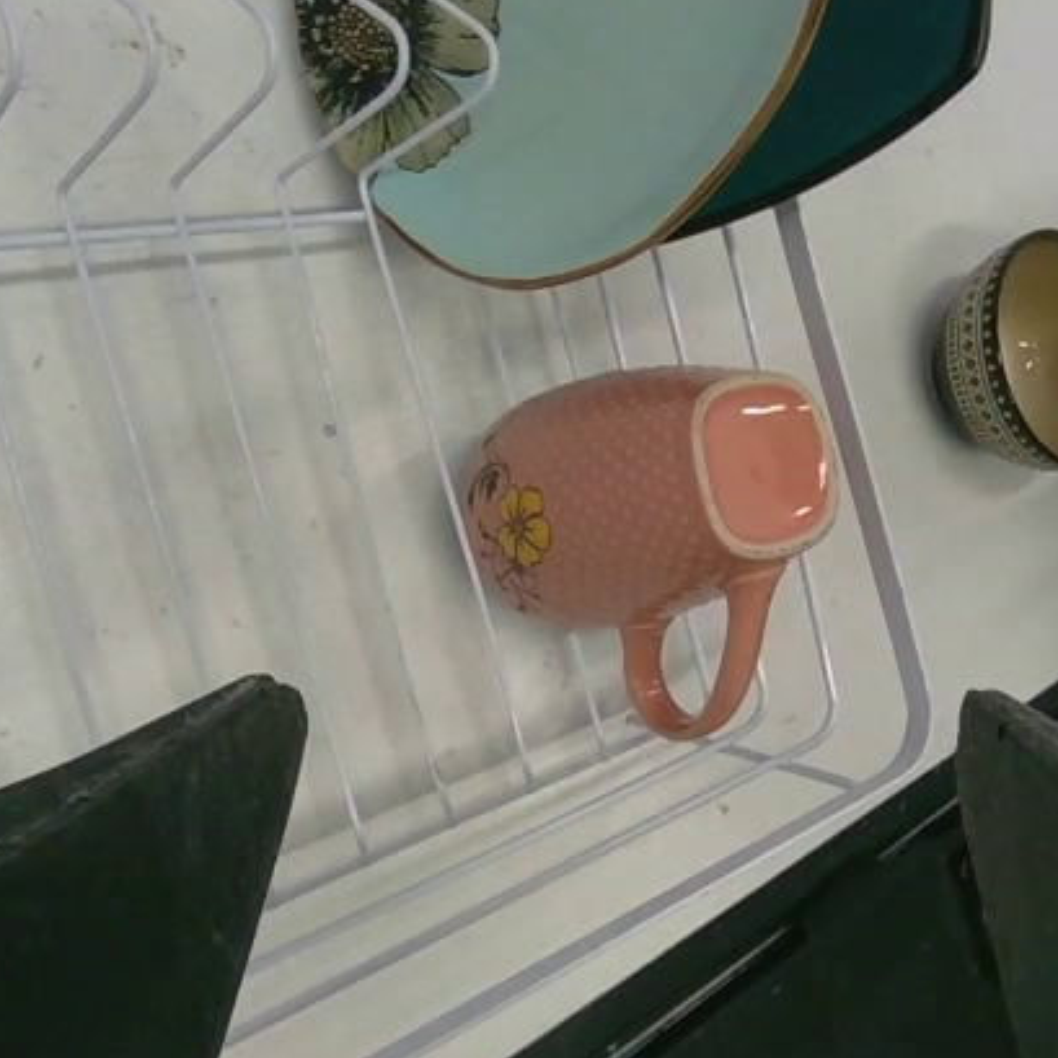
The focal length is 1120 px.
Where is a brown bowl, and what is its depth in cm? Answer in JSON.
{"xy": [1036, 360], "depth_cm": 52.8}
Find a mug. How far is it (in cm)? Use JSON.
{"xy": [647, 490], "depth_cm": 29.5}
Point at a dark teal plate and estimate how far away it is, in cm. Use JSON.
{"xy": [898, 47], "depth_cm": 28.7}
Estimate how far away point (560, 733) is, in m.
0.408
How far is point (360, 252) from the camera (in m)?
0.375
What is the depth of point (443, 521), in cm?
38.6
